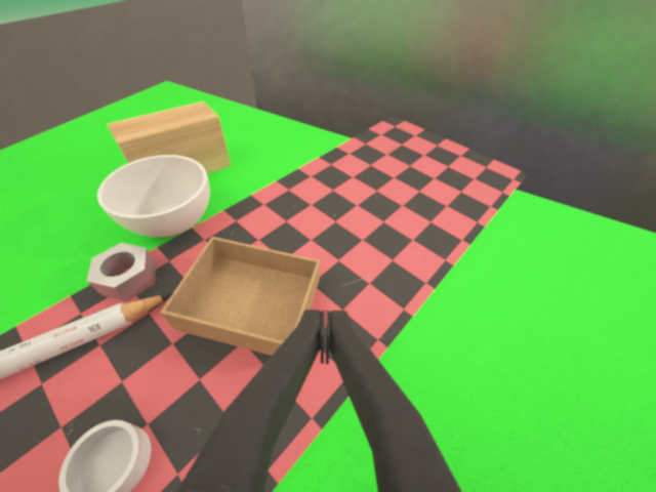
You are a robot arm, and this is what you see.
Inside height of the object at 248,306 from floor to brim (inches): 1
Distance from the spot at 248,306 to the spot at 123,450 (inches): 4
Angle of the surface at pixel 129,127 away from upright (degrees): 90
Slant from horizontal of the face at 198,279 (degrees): 90
